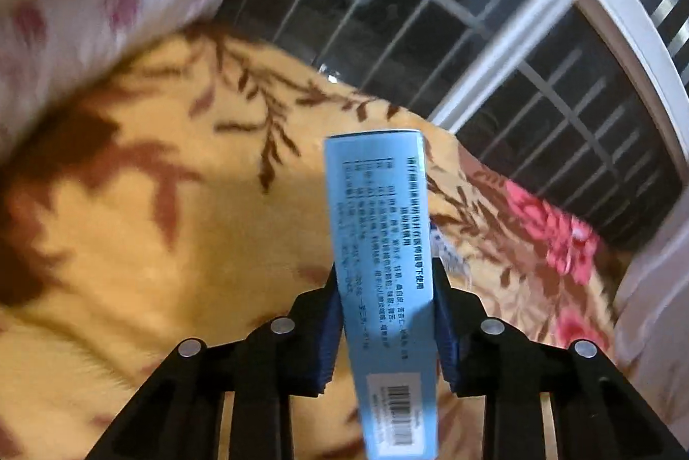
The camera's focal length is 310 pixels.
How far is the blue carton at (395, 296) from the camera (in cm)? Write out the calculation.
Real span: about 3.1 cm
Endpoints: (340, 300), (433, 294)
Span in the image = sqrt((433 - 340)^2 + (300 - 294)^2) = 93 px
Depth = focal length * real span / span in the image = 310 * 3.1 / 93 = 10.3 cm
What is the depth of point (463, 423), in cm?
21.5
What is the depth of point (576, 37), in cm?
54.0
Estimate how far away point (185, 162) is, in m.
0.204
